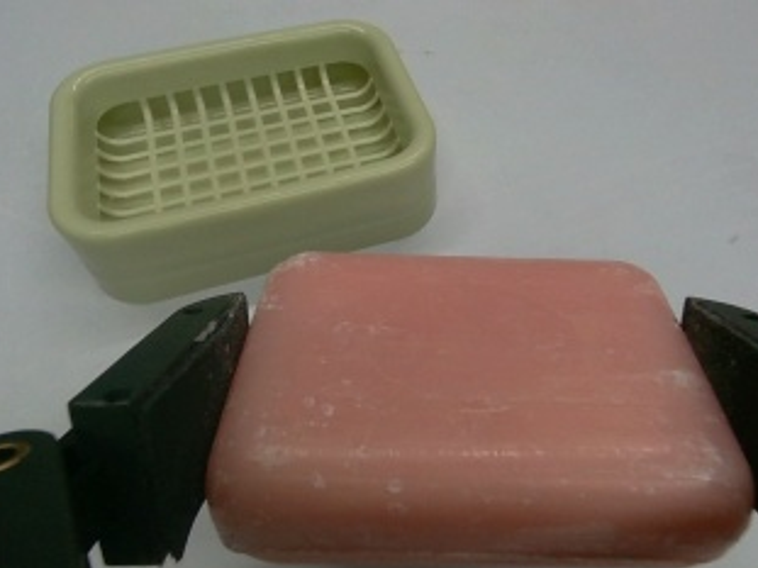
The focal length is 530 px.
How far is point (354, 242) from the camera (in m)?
0.183
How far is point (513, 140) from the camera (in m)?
0.218
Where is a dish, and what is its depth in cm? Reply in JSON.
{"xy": [240, 157], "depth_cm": 18.7}
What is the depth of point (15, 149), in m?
0.209
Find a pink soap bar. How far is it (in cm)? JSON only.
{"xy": [478, 413], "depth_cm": 7.3}
